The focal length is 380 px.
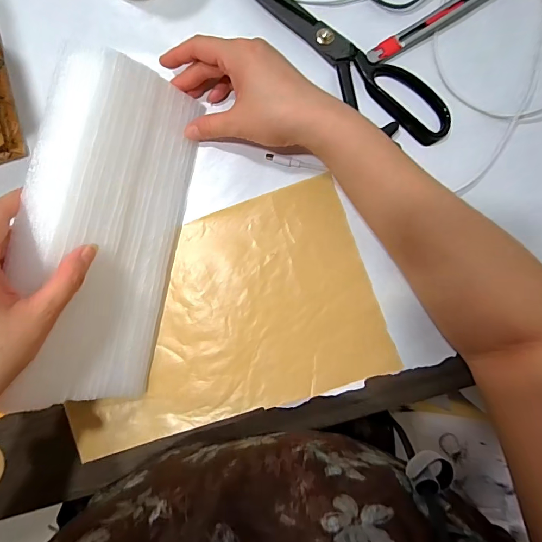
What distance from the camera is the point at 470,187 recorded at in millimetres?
346

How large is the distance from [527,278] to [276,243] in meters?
0.19

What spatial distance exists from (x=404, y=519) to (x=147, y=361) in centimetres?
22.9

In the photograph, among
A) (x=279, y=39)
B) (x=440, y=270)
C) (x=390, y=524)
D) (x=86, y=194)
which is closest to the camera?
(x=390, y=524)

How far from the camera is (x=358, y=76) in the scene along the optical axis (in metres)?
0.34

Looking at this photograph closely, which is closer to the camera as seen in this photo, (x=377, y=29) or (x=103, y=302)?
(x=103, y=302)

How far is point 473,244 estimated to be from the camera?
280 mm

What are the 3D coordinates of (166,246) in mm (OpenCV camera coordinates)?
(-95, -23, 338)

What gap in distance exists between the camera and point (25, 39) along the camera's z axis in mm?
337

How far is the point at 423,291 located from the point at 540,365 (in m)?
0.08

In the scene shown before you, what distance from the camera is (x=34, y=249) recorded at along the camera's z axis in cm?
25.3

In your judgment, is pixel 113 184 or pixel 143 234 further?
pixel 143 234

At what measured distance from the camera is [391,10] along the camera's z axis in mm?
340

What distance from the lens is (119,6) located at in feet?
1.11

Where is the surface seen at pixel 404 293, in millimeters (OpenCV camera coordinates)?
(116, 18, 357)

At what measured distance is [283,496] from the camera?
0.744 ft

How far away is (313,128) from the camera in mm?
275

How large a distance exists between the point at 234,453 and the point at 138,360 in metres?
0.12

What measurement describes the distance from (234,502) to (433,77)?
0.36 meters

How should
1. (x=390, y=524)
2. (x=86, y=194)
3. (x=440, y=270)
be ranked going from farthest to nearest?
1. (x=440, y=270)
2. (x=86, y=194)
3. (x=390, y=524)

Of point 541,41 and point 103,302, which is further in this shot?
point 541,41

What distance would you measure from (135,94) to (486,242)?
0.28m

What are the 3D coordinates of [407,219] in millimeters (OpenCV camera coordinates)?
(98, -39, 287)
